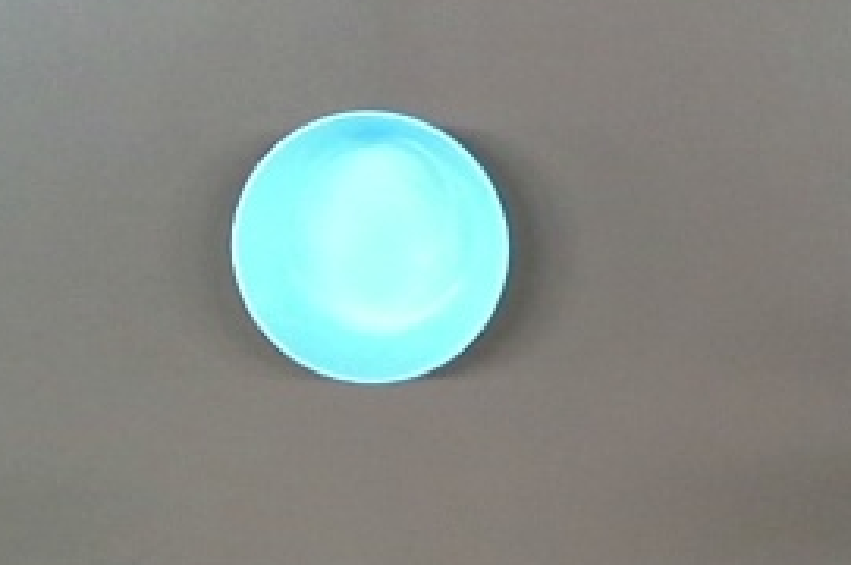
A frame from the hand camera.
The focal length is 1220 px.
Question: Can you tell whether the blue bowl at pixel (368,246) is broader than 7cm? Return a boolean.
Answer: true

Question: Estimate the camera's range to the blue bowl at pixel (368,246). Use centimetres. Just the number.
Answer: 56.5

